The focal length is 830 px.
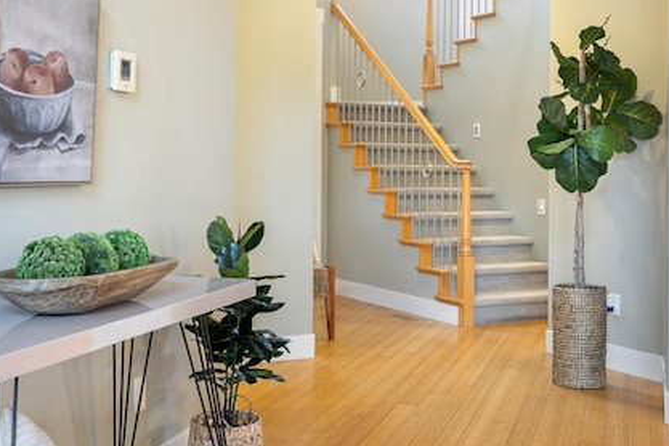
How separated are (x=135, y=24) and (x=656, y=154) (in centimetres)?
302

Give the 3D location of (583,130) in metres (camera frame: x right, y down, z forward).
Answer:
(1.28, -0.48, 4.34)

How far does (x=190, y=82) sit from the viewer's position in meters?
3.06

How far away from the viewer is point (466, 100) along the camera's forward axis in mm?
7772

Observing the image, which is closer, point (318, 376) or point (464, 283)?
point (318, 376)

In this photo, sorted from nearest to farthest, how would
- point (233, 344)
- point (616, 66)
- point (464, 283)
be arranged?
point (233, 344), point (616, 66), point (464, 283)

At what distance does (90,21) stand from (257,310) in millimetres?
1123

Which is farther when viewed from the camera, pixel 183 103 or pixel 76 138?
pixel 183 103

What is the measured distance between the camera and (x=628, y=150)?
14.7 feet

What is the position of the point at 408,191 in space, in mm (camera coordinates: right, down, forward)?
(591, -255, 6733)

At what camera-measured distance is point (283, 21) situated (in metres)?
4.71

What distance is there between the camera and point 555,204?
512cm

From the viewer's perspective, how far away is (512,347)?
5.39 meters

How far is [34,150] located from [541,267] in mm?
4985

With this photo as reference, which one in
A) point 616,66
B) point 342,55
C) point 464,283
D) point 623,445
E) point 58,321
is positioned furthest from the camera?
point 342,55

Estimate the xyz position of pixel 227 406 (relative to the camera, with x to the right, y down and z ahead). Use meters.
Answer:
(-0.38, 0.65, 2.96)

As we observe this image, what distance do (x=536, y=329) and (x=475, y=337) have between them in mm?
549

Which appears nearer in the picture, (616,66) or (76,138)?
(76,138)

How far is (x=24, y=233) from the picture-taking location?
2199mm

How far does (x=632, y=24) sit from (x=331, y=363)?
256 centimetres

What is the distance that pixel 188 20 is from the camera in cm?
303

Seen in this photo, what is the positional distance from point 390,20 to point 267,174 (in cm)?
469

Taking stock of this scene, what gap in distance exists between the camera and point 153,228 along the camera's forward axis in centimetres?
285
